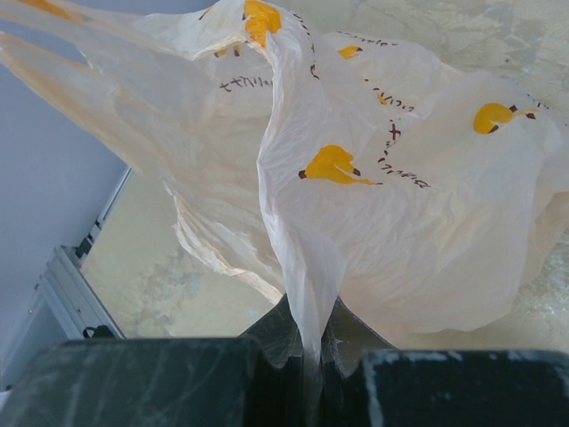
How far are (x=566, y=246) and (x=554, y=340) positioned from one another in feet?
0.274

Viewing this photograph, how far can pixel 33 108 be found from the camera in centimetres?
58.3

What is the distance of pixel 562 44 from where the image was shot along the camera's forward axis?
0.349 metres

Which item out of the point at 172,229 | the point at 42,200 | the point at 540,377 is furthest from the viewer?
the point at 42,200

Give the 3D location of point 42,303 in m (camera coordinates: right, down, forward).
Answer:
(-0.441, 0.165, 0.738)

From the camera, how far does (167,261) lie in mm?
591

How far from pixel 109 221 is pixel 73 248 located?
12.4 cm

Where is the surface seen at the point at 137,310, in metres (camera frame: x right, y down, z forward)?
(-0.224, 0.148, 0.610)

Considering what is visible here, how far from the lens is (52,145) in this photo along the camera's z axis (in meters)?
0.630

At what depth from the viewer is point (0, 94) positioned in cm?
54.9

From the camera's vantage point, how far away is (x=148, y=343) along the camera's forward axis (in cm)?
3.4

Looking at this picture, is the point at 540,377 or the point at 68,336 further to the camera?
the point at 68,336

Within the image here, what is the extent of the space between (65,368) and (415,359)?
0.097ft

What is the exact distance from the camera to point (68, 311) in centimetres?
69.1

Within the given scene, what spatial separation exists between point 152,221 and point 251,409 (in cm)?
62.1

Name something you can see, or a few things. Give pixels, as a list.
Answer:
- plastic bag (433,223)

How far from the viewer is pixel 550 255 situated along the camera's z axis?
32.7 cm

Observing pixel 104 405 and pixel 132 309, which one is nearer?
pixel 104 405
